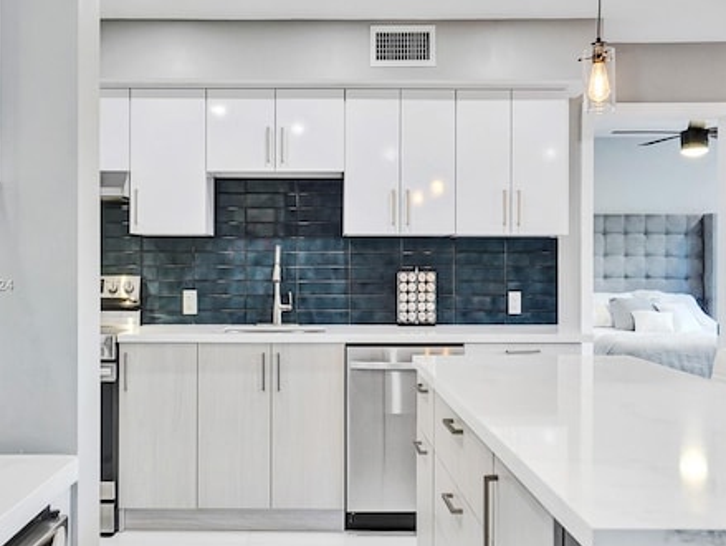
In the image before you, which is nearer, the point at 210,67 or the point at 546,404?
the point at 546,404

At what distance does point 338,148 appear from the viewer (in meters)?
4.06

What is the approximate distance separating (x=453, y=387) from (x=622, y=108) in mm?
2828

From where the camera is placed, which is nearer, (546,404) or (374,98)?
(546,404)

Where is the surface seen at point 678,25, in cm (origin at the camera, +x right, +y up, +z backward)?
(166, 130, -417)

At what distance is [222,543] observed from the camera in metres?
3.64

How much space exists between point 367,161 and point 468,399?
7.51ft

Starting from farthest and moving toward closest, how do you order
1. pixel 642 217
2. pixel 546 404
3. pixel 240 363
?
pixel 642 217 > pixel 240 363 > pixel 546 404

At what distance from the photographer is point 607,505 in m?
1.10

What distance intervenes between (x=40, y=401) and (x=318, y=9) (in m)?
2.81

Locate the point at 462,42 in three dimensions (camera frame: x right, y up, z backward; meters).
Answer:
(0.51, 1.19, -4.05)

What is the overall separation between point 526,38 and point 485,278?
130cm

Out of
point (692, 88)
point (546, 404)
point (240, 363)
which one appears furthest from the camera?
point (692, 88)

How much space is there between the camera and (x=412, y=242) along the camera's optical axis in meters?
4.41

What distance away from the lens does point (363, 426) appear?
3.81 meters

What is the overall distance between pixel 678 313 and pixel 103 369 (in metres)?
5.50

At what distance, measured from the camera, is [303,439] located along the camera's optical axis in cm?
382

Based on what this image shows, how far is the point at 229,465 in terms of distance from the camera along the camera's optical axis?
381cm

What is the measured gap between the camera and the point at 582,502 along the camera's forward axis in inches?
43.8

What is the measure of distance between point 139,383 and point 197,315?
2.19ft

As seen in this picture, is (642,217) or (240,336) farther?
(642,217)

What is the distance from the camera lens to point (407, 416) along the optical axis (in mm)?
3808

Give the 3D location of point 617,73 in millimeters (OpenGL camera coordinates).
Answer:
(1447, 1133, -4495)
